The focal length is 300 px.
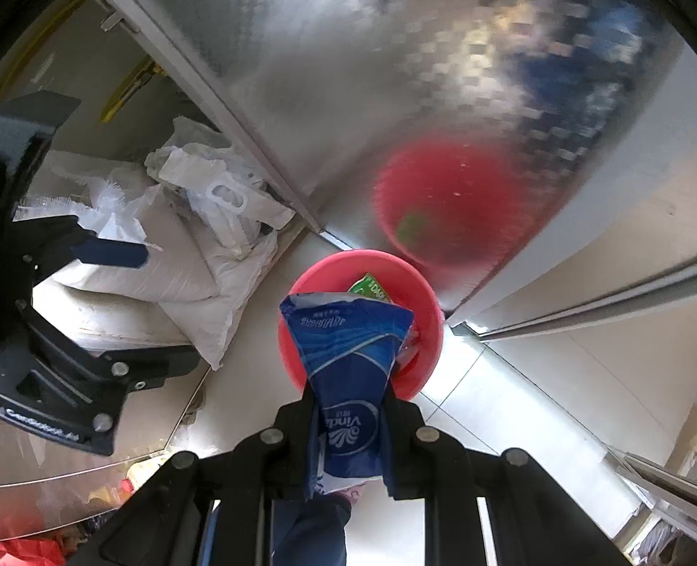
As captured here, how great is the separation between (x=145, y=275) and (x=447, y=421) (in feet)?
2.030

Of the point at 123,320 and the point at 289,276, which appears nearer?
the point at 123,320

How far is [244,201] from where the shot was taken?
0.442 meters

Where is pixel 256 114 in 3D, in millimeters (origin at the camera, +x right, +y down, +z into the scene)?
(-85, -159, 231)

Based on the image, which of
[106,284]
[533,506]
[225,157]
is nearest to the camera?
[533,506]

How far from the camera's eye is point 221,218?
443 mm

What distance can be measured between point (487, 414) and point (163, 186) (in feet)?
2.436

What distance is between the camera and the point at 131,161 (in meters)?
0.321

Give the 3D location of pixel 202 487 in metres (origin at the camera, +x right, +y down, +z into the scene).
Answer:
(-0.038, 0.052, 0.055)

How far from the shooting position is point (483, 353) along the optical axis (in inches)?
21.82

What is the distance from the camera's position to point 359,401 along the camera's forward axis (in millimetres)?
93

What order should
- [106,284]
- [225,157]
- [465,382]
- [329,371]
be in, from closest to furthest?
1. [329,371]
2. [106,284]
3. [225,157]
4. [465,382]

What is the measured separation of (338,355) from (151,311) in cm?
48.0

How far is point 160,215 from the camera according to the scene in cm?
36.3

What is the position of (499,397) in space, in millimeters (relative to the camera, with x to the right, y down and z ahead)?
(323, 240, 529)

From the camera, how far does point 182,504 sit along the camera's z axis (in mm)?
43

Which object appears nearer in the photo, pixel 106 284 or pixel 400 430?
pixel 400 430

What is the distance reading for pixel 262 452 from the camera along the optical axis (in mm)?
64

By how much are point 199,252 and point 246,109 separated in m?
0.295

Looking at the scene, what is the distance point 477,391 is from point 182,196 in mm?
661

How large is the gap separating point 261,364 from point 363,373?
2.035ft

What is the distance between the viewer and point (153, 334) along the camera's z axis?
422 millimetres

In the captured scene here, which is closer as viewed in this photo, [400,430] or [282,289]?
[400,430]
